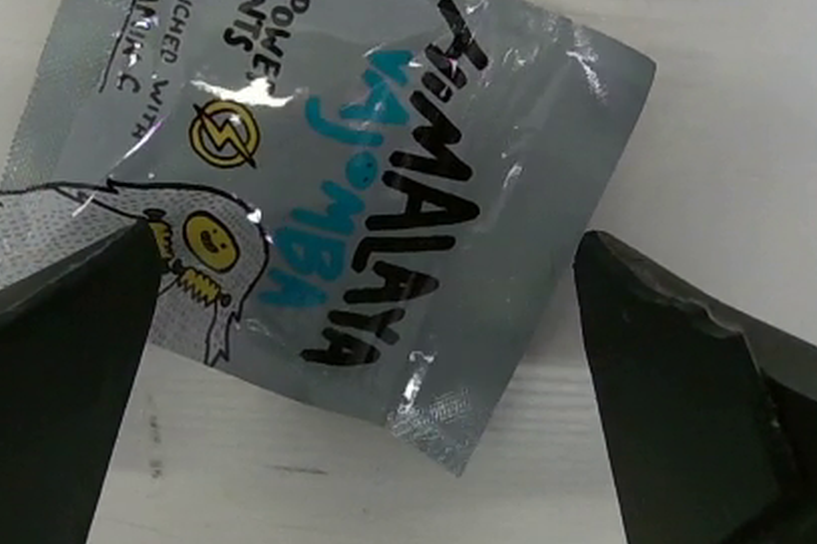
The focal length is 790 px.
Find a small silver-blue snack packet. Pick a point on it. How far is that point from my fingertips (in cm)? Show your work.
Where the fingertips would meet: at (364, 250), depth ≈ 14.9 cm
Small silver-blue snack packet: at (318, 181), depth ≈ 14.7 cm
Ahead = object depth - fingertip depth = 14.7 - 14.9 = -0.2 cm
Right of the fingertips ≈ -0.9 cm
Down from the fingertips ≈ -1.3 cm
Distance = sqrt(ahead^2 + right^2 + down^2) = sqrt((-0.2)^2 + (-0.9)^2 + (-1.3)^2) = 1.6 cm
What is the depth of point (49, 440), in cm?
10.4
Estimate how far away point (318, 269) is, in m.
0.15
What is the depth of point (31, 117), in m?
0.15
